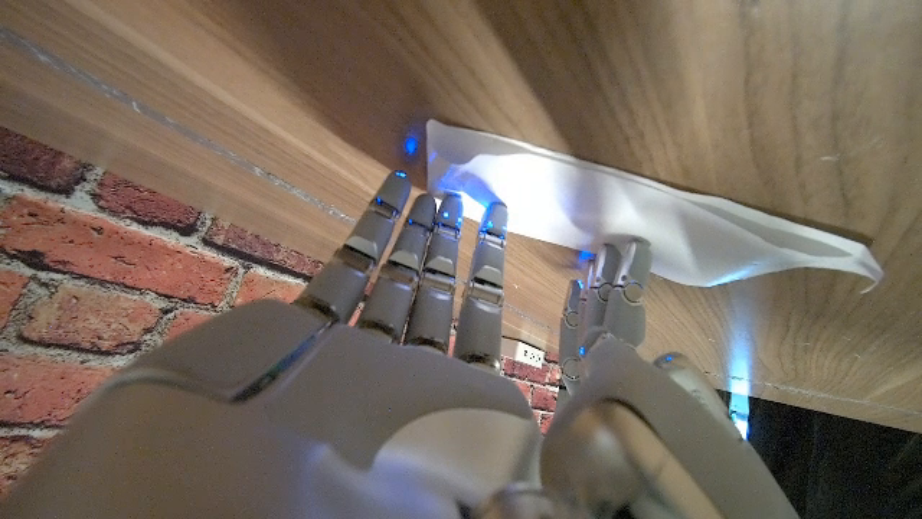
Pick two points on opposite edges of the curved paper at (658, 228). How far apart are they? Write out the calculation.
True size ≈ 17.7 cm
Edge pixels: (427, 164), (797, 267)
Apparent size = √((797 - 427)² + (267 - 164)²) = 384 px
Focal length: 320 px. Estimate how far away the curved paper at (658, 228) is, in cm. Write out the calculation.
Depth = focal length × true size / apparent size = 320 × 17.7 / 384 = 14.8 cm
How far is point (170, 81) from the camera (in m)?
0.15
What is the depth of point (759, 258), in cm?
15.1
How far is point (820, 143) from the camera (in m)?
0.09
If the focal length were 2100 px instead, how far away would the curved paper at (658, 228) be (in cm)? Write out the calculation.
Depth = focal length × true size / apparent size = 2100 × 17.7 / 384 = 96.8 cm
